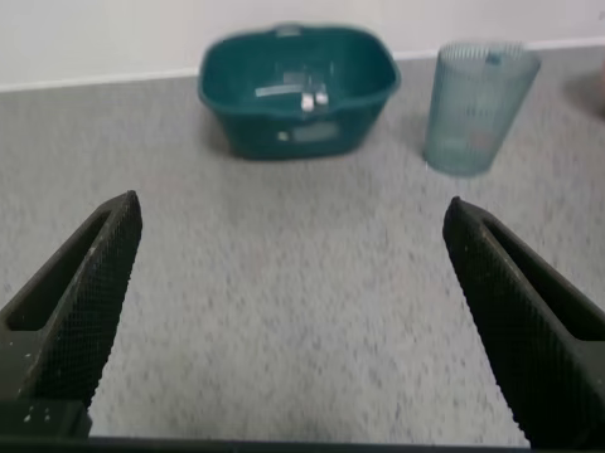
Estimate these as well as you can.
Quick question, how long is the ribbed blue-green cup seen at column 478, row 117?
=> 132 mm
